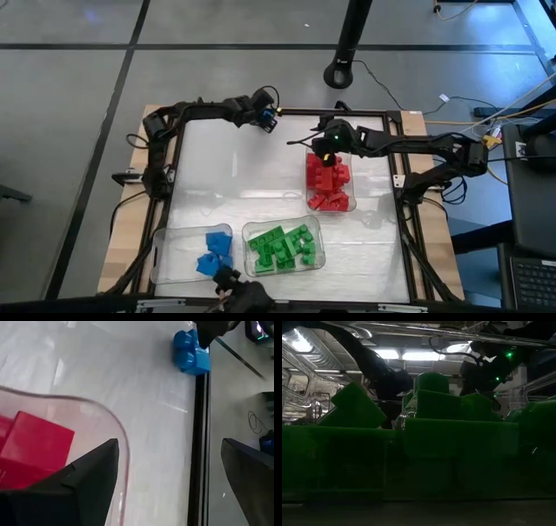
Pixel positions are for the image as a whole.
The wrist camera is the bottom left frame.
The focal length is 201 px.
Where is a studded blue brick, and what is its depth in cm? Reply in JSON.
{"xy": [190, 354], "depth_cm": 31.1}
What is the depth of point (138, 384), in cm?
27.5
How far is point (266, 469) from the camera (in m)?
0.071
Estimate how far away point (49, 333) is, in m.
0.208
